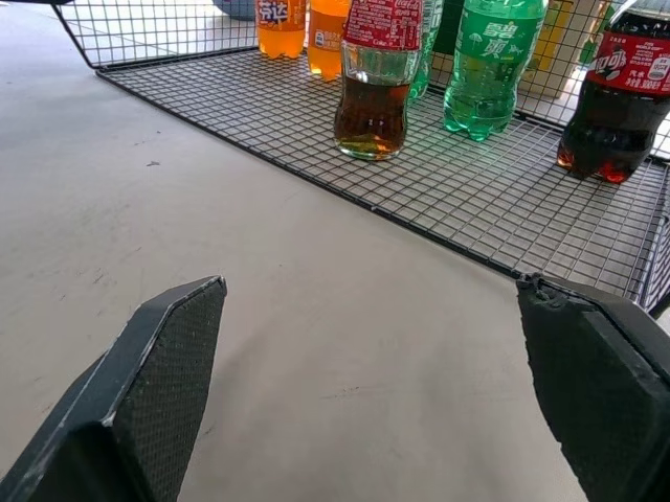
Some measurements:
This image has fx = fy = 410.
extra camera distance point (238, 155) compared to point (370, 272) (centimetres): 8.8
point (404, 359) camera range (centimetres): 15.9
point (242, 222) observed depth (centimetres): 22.3
